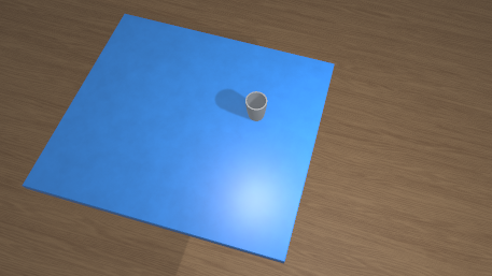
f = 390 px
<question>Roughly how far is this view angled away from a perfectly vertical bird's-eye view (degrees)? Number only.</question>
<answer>27</answer>
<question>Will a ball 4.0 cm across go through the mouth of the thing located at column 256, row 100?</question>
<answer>Yes</answer>
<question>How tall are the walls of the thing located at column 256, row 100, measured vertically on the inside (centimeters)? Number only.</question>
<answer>7.8</answer>
